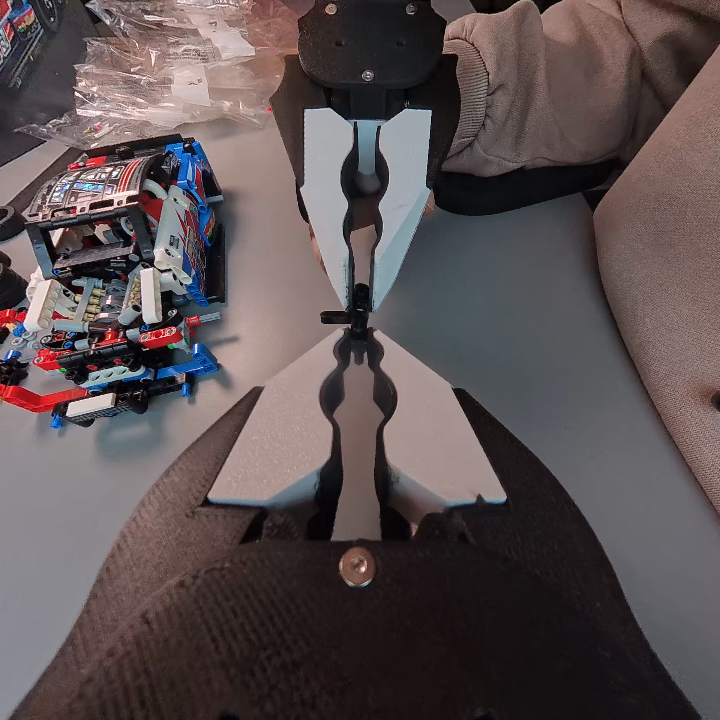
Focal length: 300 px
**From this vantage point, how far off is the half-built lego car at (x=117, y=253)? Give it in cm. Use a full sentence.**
Looking through the camera, the half-built lego car at (x=117, y=253) is about 19.9 centimeters away.

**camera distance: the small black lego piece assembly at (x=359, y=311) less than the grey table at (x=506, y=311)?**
Yep.

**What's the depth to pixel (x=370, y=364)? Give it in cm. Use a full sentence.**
The picture puts pixel (x=370, y=364) at a depth of 12.8 centimeters.

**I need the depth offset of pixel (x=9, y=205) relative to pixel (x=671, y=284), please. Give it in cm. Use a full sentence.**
Measured from the camera, pixel (x=9, y=205) sits behind pixel (x=671, y=284) by 16.8 centimeters.

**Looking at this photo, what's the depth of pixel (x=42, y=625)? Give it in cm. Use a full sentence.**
The distance between the camera and pixel (x=42, y=625) comes out to 14.0 centimeters.

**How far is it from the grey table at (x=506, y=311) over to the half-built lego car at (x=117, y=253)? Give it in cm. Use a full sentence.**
The vector from the grey table at (x=506, y=311) to the half-built lego car at (x=117, y=253) has a length of 26.9 centimeters.

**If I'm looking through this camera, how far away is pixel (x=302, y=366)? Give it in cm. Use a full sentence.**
Pixel (x=302, y=366) sits 10.6 centimeters from the camera.

